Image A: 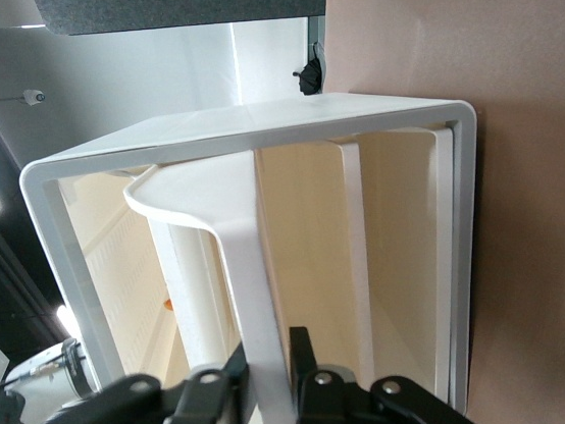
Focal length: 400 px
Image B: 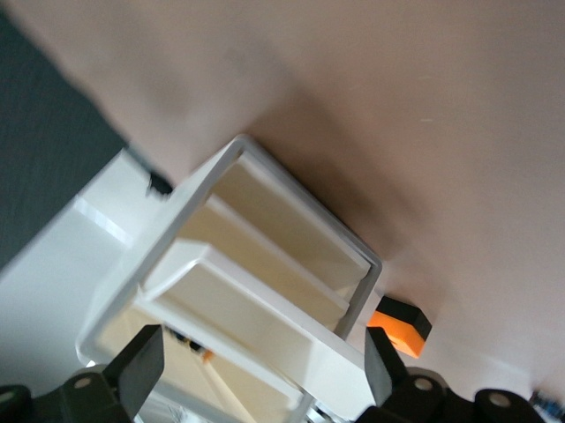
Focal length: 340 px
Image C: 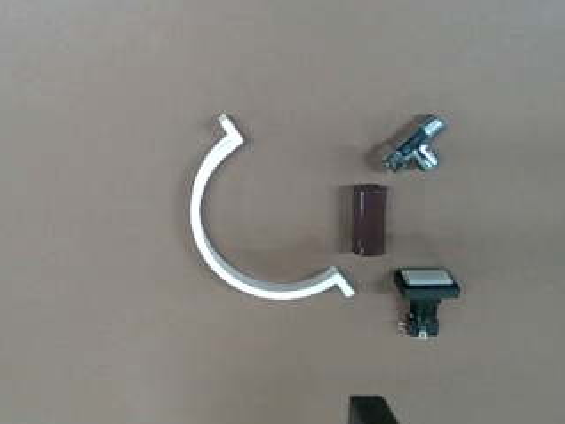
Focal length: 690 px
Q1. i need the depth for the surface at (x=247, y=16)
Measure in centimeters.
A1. 59.4

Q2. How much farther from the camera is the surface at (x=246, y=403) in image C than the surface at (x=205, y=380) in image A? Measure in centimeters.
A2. 56.7

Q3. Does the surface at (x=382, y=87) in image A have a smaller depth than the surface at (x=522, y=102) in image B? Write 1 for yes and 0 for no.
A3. 0

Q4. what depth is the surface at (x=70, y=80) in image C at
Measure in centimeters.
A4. 59.0

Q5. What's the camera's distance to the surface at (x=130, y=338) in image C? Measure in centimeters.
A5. 65.7

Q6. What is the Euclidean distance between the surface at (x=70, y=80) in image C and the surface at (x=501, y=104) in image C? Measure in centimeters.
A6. 38.5

